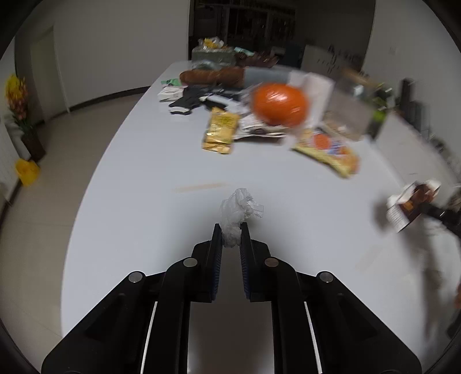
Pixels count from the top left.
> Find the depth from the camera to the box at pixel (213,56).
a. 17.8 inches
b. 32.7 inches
a.
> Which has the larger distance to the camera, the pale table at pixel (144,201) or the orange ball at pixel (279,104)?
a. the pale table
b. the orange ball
b.
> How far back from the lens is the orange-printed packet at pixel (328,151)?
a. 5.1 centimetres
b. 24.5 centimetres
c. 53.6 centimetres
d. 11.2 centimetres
b.
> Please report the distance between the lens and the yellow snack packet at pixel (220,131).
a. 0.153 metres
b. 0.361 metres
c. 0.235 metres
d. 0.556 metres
c.
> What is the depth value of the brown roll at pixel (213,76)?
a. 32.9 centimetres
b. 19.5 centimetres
a.
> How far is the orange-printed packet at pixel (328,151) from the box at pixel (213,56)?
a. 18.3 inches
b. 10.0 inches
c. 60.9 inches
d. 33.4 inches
a.
